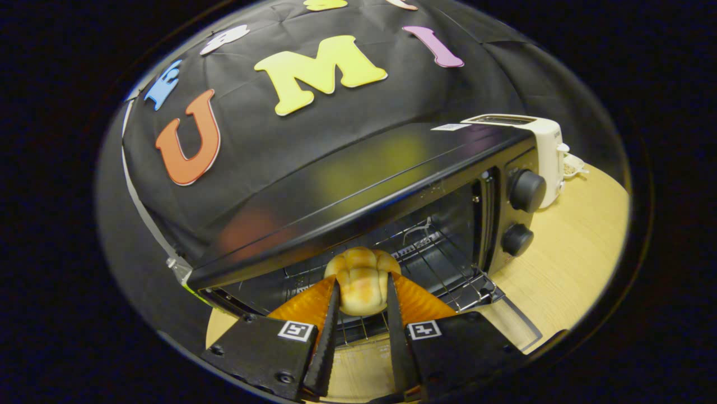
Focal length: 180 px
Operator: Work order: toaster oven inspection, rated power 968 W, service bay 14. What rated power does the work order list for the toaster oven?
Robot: The work order lists a rated power of 968 W.
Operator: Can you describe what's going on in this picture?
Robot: A gripper with two orange-sided fingers is holding a round, bread-like item in front of a black toaster oven on a light wooden table. A white appliance stands beside the oven, and colorful letters are fixed to a black cloth behind it.
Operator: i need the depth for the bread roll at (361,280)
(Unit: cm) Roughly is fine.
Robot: 12
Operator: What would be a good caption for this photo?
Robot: A gripper holds a round, golden bun at the front of a black toaster oven.
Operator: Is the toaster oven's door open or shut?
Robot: The toaster oven's door is open.
